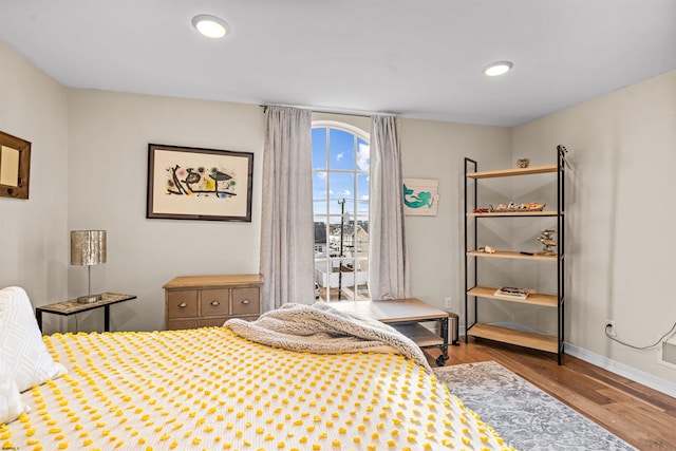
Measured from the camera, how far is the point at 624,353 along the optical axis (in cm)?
275

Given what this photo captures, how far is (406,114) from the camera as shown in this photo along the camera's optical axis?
11.2 ft

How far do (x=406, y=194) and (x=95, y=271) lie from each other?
2.99m

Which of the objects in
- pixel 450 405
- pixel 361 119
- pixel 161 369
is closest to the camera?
pixel 450 405

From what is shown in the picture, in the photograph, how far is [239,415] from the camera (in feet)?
3.37

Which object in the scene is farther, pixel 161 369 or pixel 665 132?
pixel 665 132

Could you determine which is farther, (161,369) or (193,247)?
(193,247)

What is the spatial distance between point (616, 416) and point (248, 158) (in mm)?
3424

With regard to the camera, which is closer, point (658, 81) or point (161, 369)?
point (161, 369)

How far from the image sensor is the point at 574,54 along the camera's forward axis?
2174 millimetres

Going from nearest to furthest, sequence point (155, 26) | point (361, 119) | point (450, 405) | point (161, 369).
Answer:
point (450, 405) → point (161, 369) → point (155, 26) → point (361, 119)

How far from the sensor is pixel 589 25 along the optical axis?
186 cm

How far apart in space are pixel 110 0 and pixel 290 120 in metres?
1.63

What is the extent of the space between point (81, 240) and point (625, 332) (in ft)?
14.2

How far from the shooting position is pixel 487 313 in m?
3.83

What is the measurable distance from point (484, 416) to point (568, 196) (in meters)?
2.29

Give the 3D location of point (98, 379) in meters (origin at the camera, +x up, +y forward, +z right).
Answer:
(-0.60, 1.27, -0.93)

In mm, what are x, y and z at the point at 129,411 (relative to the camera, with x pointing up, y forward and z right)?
(-594, 1048, -667)

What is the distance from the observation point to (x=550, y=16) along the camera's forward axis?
1.77 metres

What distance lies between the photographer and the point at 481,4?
65.9 inches

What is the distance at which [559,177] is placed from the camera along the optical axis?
117 inches

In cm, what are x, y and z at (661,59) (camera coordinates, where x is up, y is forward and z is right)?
(114, 226, 223)

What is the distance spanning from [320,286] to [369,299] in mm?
545
